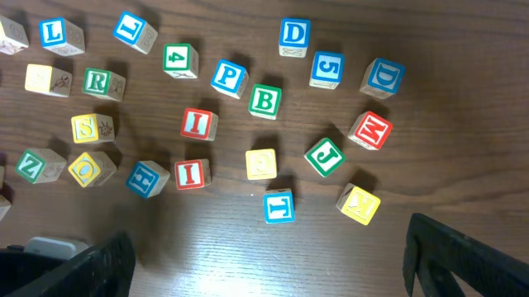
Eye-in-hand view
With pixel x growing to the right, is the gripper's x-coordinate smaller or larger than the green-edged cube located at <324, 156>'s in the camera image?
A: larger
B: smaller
B
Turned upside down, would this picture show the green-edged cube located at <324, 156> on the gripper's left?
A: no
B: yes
B
